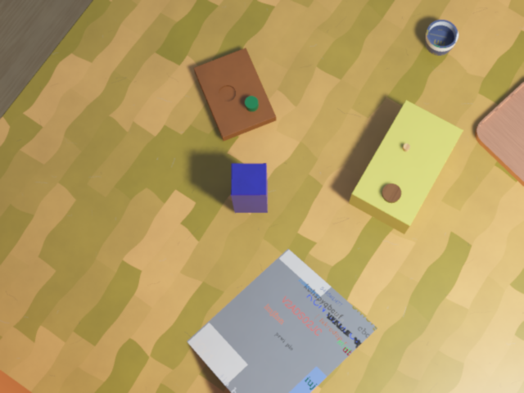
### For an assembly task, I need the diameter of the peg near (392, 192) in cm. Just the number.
2.1

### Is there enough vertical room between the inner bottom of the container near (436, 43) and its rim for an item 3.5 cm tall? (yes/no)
no

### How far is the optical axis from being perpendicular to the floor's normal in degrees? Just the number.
75

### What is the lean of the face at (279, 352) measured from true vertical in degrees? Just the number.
61

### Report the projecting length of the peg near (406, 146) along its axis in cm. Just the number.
0.8

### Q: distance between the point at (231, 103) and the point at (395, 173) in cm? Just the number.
21.3

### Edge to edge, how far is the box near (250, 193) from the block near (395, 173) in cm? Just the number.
9.5

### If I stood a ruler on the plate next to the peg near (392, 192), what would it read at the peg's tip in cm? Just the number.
0.6

